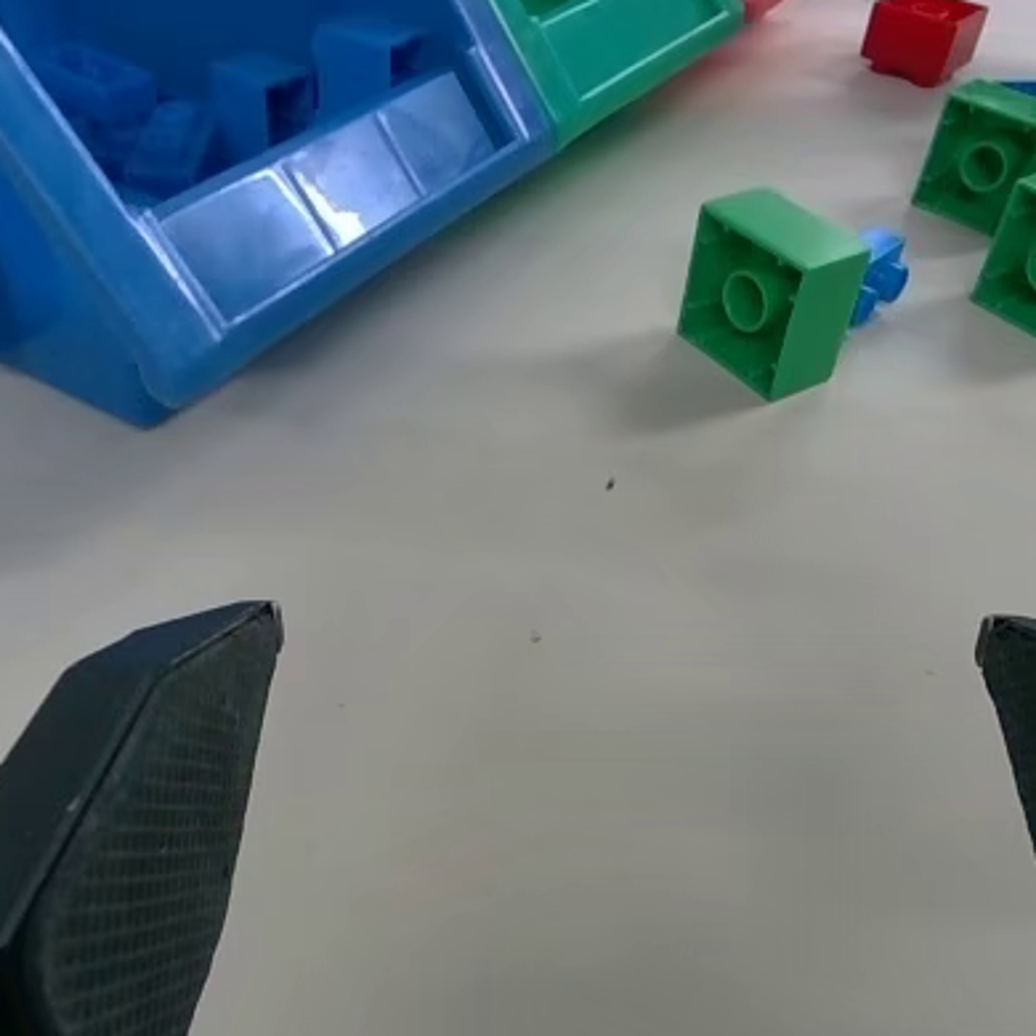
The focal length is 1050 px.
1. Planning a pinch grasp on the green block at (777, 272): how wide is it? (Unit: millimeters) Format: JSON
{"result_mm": 35}
